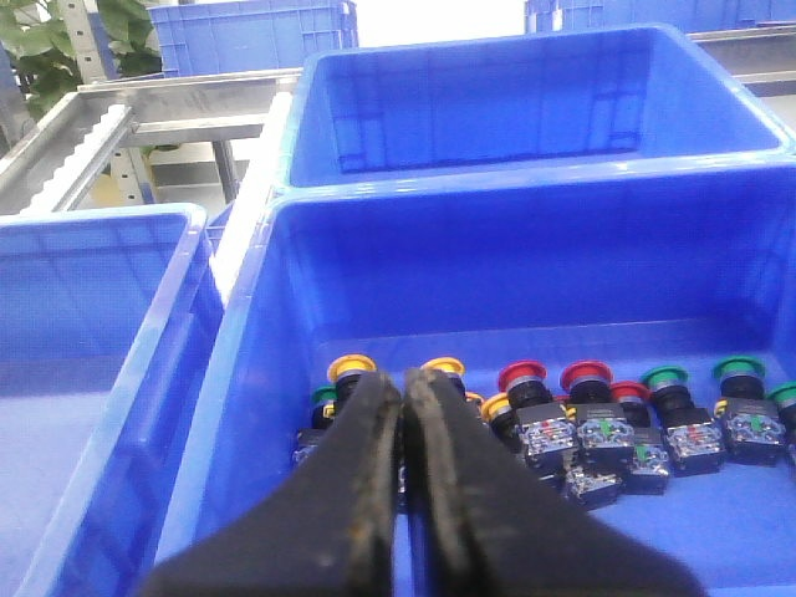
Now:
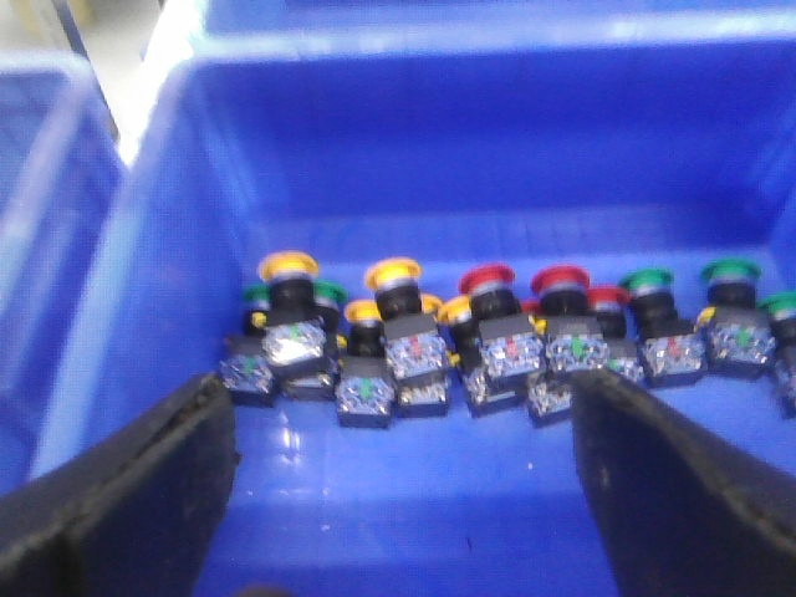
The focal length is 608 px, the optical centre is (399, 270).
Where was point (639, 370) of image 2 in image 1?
[664, 453]
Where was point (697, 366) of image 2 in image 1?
[716, 449]
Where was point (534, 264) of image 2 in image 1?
[562, 367]
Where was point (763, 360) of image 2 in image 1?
[775, 442]
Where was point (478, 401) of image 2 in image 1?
hidden
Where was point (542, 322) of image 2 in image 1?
[573, 409]
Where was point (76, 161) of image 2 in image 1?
[192, 278]
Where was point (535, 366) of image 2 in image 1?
[569, 444]
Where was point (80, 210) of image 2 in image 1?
[192, 315]
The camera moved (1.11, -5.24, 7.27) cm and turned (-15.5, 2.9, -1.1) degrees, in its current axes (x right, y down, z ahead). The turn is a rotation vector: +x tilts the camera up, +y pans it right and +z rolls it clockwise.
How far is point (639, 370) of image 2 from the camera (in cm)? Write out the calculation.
Same point in image 1: (664, 453)
Lens distortion: small
Corrected for the turn = (664, 453) rotated by (15.5, -2.9, 1.1) degrees = (616, 286)
Shift in y = 286 - 370 = -84 px
Pixels from centre = 286 - 270 = 16 px
Depth = (focal length * move down - pixels from centre * move ahead) / shift = (608 * (-5.24) - 16 * 7.27) / (-84) = (-3185.92 - 116.32) / (-84) = -3302.24 / (-84) = 39.3 cm
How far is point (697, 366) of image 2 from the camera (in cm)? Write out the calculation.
Same point in image 1: (716, 449)
Lens distortion: small
Corrected for the turn = (716, 449) rotated by (15.5, -2.9, 1.1) degrees = (664, 283)
Shift in y = 283 - 366 = -83 px
Pixels from centre = 283 - 270 = 13 px
Depth = (focal length * move down - pixels from centre * move ahead) / shift = (608 * (-5.24) - 13 * 7.27) / (-83) = (-3185.92 - 94.51) / (-83) = -3280.43 / (-83) = 39.5 cm
